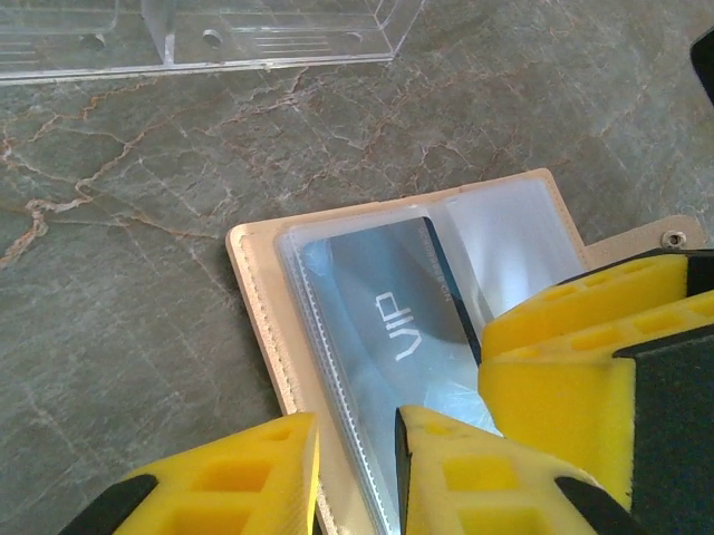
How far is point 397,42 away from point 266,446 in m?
0.183

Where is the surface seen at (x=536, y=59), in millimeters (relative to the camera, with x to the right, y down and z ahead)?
(106, -120, 250)

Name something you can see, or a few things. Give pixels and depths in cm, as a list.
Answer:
- counter [135,256]: 11.7 cm
- card holder [259,292]: 12.6 cm

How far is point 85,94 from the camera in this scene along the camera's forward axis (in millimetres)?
124

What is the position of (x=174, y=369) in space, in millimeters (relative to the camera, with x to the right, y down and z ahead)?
(-46, 26, 113)

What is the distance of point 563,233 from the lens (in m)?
0.203

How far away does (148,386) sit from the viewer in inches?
4.31

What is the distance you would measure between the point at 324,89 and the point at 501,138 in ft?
0.307

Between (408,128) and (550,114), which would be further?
(550,114)

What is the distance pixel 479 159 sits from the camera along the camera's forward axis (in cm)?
19.7

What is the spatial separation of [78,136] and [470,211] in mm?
134

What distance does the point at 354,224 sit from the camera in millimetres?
144

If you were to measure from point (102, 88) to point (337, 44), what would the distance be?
9.2 cm

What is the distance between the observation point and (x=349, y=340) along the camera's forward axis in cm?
13.0

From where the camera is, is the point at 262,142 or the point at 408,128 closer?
the point at 262,142

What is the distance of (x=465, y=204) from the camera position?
174mm

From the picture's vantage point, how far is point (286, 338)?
0.126 m

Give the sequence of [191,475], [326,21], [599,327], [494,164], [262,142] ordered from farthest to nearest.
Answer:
1. [494,164]
2. [326,21]
3. [262,142]
4. [599,327]
5. [191,475]
